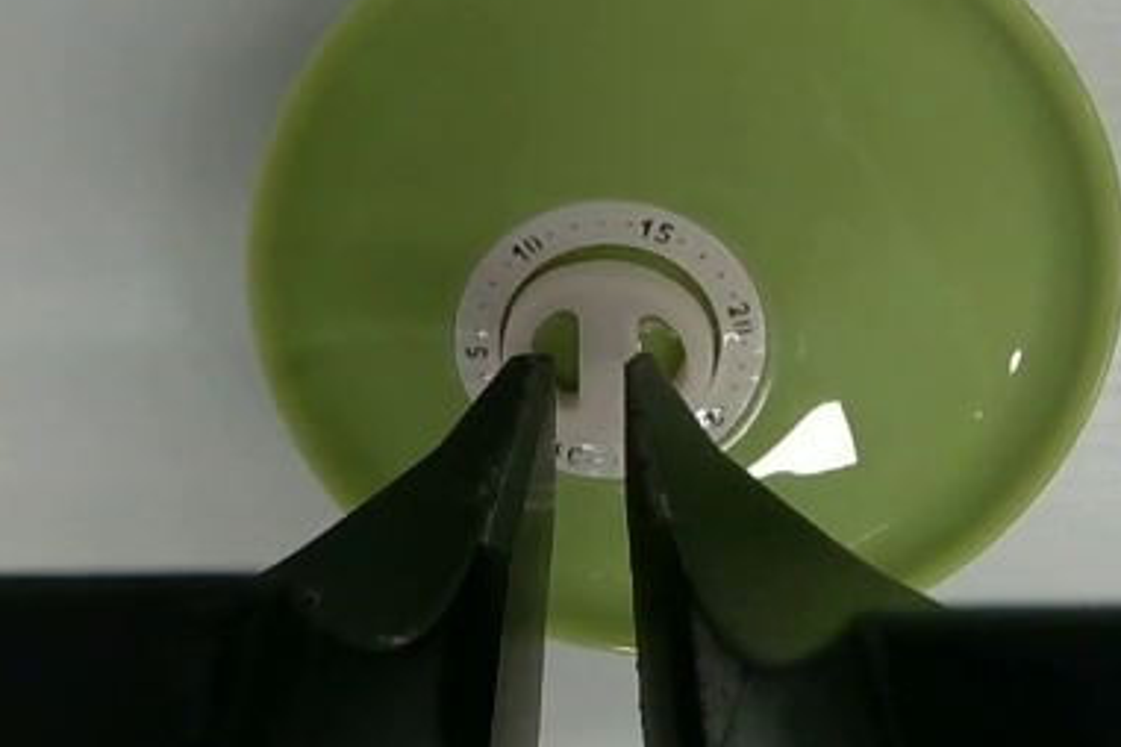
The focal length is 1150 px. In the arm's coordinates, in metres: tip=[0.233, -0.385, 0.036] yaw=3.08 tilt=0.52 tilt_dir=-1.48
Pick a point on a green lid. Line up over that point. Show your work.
Green lid: at (739, 45)
Spot straight below the gripper: (581, 384)
Gap right in the image ≈ 0.018 m
Gap up in the image ≈ 0.043 m
Image right, in the arm's axes = (cos(yaw), sin(yaw)) = (cos(3.08), sin(3.08)) = (-0.998, 0.062)
Image up, in the arm's axes = (-sin(yaw), cos(yaw)) = (-0.062, -0.998)
Move = gap right × image right + gap up × image up = 0.018 × (-0.998, 0.062) + 0.043 × (-0.062, -0.998) = (-0.021, -0.042) m
Target = tip + move = (0.233, -0.385) + (-0.021, -0.042) = (0.212, -0.427) m
Distance to move = √((-0.021)² + (-0.042)²) = 0.047 m
Already lined up (within 0.02 m)? 0.047 ≥ 0.02, so no
